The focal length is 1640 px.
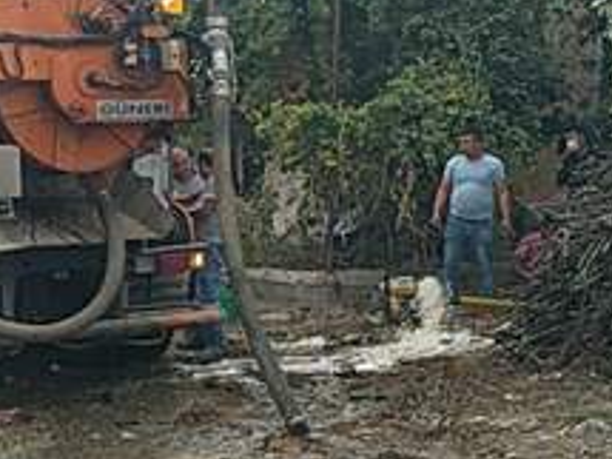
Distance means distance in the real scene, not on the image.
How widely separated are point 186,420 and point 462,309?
4.53 meters

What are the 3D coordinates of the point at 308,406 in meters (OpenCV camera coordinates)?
(0.02, 1.11, 10.25)

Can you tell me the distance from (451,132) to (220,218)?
6.71 metres

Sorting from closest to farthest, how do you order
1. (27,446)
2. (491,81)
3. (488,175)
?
1. (27,446)
2. (488,175)
3. (491,81)

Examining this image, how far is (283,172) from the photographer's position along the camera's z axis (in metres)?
16.8

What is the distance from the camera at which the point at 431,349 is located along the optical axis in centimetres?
1250

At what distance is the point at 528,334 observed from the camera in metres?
11.4

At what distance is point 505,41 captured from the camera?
1735 centimetres

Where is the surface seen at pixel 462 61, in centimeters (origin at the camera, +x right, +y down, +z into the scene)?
(160, -172, 1685)

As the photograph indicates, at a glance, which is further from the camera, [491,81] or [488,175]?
[491,81]

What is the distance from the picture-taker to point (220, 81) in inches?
377

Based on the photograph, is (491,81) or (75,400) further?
(491,81)

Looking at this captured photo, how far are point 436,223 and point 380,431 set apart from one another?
17.4 feet

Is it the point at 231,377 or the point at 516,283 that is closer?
the point at 231,377

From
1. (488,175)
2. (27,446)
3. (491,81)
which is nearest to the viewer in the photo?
(27,446)

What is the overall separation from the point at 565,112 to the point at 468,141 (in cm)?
381

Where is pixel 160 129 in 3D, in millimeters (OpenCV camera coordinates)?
(-958, -656, 10788)

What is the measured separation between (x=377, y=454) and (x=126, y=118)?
293 centimetres

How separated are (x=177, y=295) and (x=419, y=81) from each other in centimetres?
573

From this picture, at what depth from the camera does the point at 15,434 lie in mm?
9626

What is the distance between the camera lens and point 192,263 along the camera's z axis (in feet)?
36.5

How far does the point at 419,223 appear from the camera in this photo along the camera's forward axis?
16201 mm

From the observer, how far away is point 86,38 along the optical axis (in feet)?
34.0
